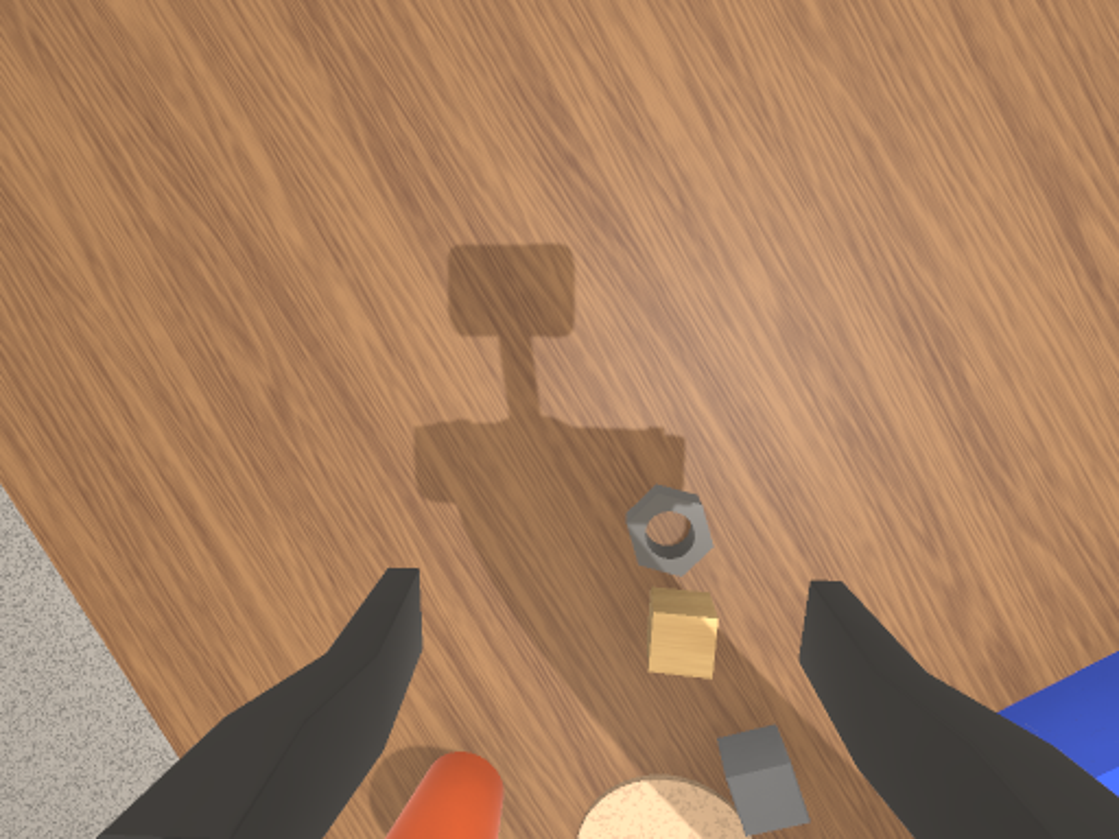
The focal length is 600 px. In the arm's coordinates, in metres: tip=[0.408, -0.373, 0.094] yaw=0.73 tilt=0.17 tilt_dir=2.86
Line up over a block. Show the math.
Block: pixel (680, 632)
Spot straight below the gripper: (621, 454)
Offset right in the picture ≈ 0.032 m
Offset up in the picture ≈ -0.081 m
Picture right, in the arm's axes = (cos(yaw), sin(yaw)) = (cos(0.73), sin(0.73)) = (0.745, 0.667)
Picture up, in the arm's axes = (-sin(yaw), cos(yaw)) = (-0.667, 0.745)
Move = offset right × picture right + offset up × picture up = 0.032 × (0.745, 0.667) + (-0.081) × (-0.667, 0.745) = (0.078, -0.039) m
New position = tip + move = (0.408, -0.373) + (0.078, -0.039) = (0.486, -0.412) m
Distance to move = √(0.078² + (-0.039)²) = 0.087 m
Lined up before the move (within 0.02 m)? 0.087 ≥ 0.02, so no
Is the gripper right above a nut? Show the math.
Nut: pixel (674, 553)
Spot straight below the gripper: (621, 454)
Offset right in the picture ≈ 0.030 m
Offset up in the picture ≈ -0.048 m
Picture right, in the arm's axes = (cos(yaw), sin(yaw)) = (cos(0.73), sin(0.73)) = (0.745, 0.667)
Picture up, in the arm's axes = (-sin(yaw), cos(yaw)) = (-0.667, 0.745)
Move = offset right × picture right + offset up × picture up = 0.030 × (0.745, 0.667) + (-0.048) × (-0.667, 0.745) = (0.054, -0.016) m
New position = tip + move = (0.408, -0.373) + (0.054, -0.016) = (0.462, -0.389) m
Distance to move = √(0.054² + (-0.016)²) = 0.056 m
Lined up (within 0.02 m)? 0.056 ≥ 0.02, so no
